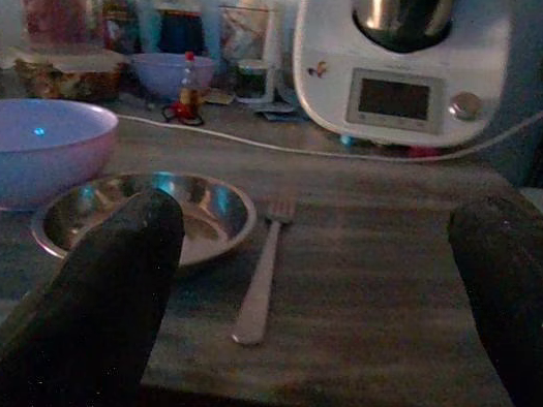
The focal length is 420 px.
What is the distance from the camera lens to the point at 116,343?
7.0cm

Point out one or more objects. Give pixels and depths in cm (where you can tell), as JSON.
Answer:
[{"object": "lilac bowl", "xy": [26, 148]}, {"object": "steel plate", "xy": [207, 231], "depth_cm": 30.0}, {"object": "white kitchen machine", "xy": [419, 61], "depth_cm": 54.7}, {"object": "fork", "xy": [261, 282], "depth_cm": 25.7}, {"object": "small dark screen", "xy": [392, 99], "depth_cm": 53.6}, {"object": "grey table", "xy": [388, 308], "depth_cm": 24.5}]

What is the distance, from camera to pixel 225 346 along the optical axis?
0.216 metres

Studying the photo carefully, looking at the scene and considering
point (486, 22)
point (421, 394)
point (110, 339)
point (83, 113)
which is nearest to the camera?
point (110, 339)

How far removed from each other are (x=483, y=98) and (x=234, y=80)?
1.289ft

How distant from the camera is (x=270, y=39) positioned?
703mm

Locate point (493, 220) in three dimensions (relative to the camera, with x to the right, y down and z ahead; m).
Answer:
(0.044, 0.003, 0.083)

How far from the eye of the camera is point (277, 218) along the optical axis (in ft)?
1.081

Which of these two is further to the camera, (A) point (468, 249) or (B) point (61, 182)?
(B) point (61, 182)

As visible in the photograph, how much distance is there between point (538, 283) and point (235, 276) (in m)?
0.211

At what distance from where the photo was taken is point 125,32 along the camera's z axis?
0.729 metres

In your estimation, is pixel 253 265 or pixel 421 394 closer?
pixel 421 394

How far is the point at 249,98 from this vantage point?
699 millimetres

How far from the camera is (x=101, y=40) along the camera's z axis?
26.45 inches

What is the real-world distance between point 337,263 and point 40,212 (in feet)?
0.643

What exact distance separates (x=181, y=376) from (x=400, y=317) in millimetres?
122

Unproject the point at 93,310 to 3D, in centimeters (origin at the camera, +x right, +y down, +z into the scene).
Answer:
(-2.6, 1.6, 6.4)

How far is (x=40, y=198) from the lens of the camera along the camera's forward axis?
1.024 feet
